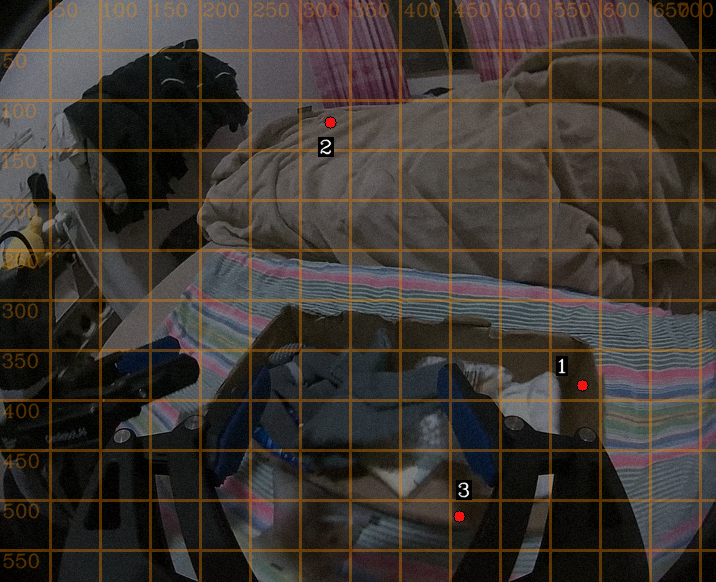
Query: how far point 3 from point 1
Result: about 118 millimeters
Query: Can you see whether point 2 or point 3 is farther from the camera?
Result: point 2
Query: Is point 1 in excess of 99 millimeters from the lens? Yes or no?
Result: yes
